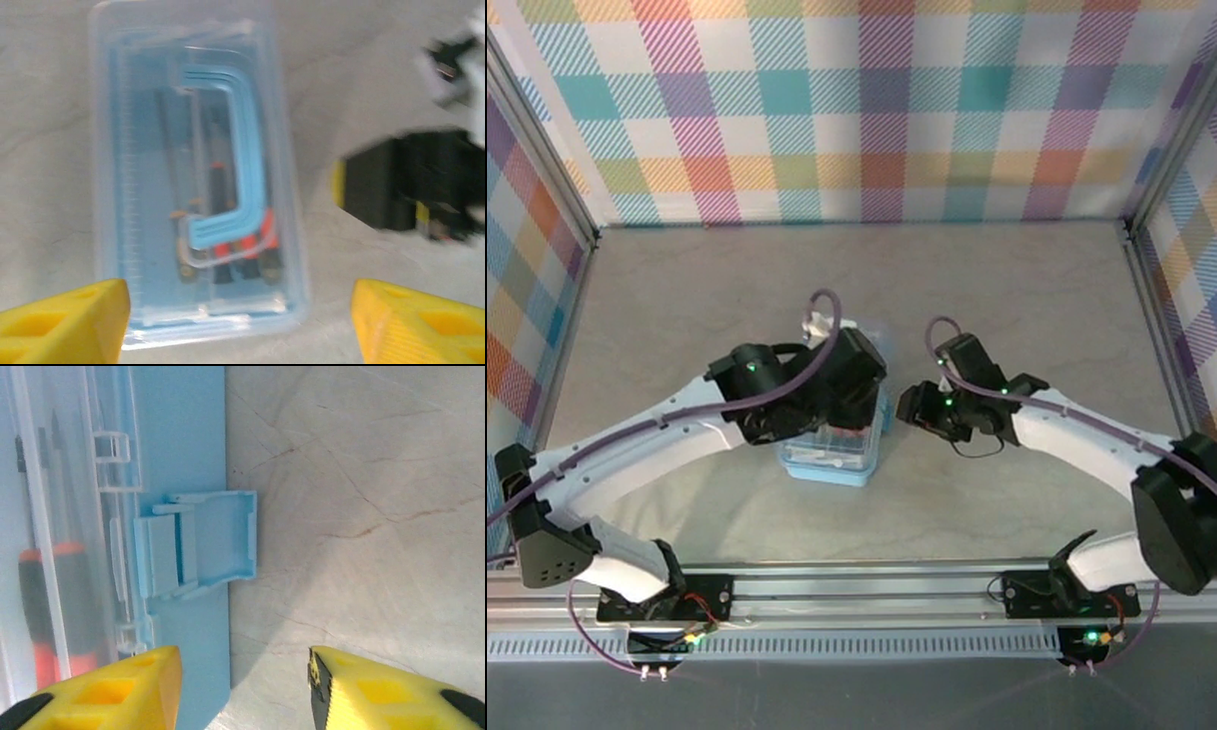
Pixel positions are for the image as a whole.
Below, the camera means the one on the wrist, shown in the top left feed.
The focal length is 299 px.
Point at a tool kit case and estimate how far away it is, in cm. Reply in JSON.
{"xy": [136, 228], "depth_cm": 31.6}
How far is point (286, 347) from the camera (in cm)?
30.5
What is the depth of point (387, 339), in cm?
7.3
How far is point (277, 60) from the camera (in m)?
0.36
